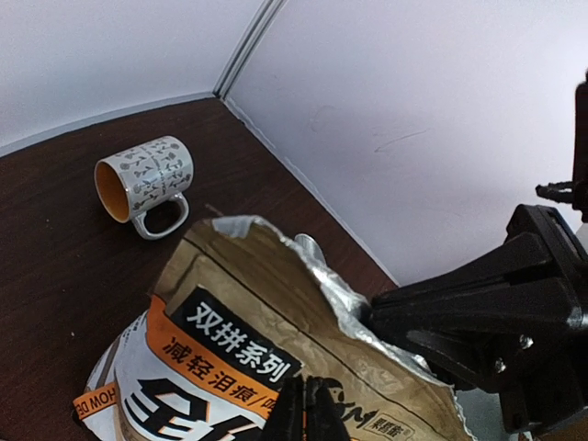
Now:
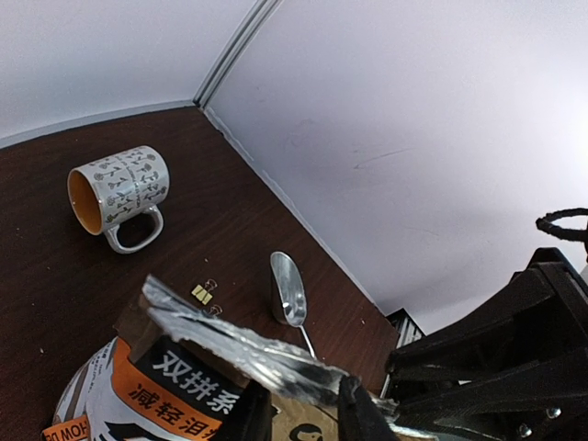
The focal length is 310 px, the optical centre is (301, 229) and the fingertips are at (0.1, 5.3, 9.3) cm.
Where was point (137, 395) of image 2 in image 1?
[170, 349]
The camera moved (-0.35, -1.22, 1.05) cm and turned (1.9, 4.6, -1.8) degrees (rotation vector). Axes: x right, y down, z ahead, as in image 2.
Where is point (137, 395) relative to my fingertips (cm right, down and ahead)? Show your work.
Same point in image 1: (170, 349)
Lens distortion: too large to triangulate
Estimated depth ≈ 10.9 cm
Right of the camera ≈ -7.2 cm
Down from the camera ≈ 7.2 cm
Offset = (right, down, depth) - fingertips = (-7.2, 7.2, 10.9) - (0.1, 5.3, 9.3) = (-7.3, 1.9, 1.6) cm
Between the fingers? no
